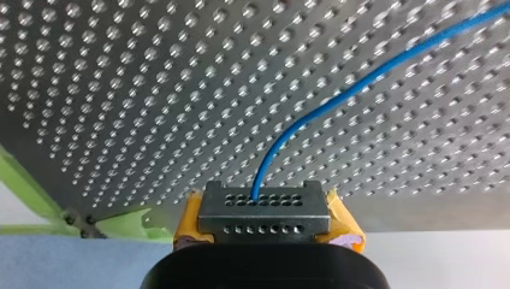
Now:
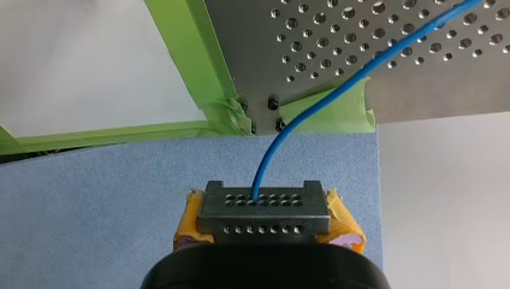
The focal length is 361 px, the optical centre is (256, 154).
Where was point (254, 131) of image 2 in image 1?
[84, 237]
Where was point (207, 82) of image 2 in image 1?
[38, 203]
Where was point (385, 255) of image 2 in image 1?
out of view
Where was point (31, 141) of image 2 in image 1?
out of view
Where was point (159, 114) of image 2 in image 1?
[15, 219]
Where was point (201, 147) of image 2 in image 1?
[58, 241]
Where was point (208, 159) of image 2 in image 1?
[66, 250]
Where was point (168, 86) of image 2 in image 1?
[13, 202]
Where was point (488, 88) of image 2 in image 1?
hidden
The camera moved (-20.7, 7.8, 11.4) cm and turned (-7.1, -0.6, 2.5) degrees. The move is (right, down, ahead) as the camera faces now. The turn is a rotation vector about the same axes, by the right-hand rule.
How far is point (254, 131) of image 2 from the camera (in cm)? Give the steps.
Match in image 1: (84, 237)
Lens distortion: small
Without the rotation = (84, 237) rotated by (7.1, 0.6, -2.5) degrees = (95, 198)
Parallax in x = 95 - 254 = -159 px
Pixels from centre = 95 - 256 = -161 px
Depth = (focal length * move right - pixels from centre * move ahead) / parallax = (361 * (-20.7) - (-161) * 11.4) / (-159) = (-7472.7 - (-1835.4)) / (-159) = -5637.3 / (-159) = 35.5 cm
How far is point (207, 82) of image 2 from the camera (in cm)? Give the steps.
Match in image 1: (38, 203)
Lens distortion: small
Without the rotation = (38, 203) rotated by (7.1, 0.6, -2.5) degrees = (47, 167)
Parallax in x = 47 - 207 = -160 px
Pixels from centre = 47 - 256 = -209 px
Depth = (focal length * move right - pixels from centre * move ahead) / parallax = (361 * (-20.7) - (-209) * 11.4) / (-160) = (-7472.7 - (-2382.6)) / (-160) = -5090.1 / (-160) = 31.8 cm
